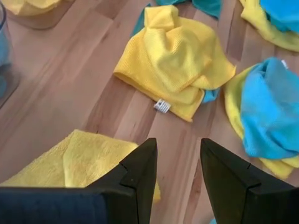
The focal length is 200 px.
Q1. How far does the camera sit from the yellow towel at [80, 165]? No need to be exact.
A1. approximately 23 centimetres

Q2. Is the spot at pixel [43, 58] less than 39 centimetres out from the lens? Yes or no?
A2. yes

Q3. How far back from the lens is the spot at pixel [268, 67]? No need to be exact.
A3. approximately 38 centimetres

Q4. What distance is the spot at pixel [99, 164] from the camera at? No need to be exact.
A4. approximately 24 centimetres

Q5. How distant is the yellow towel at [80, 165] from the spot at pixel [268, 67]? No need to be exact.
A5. approximately 37 centimetres

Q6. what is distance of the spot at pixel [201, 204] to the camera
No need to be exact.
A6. approximately 28 centimetres

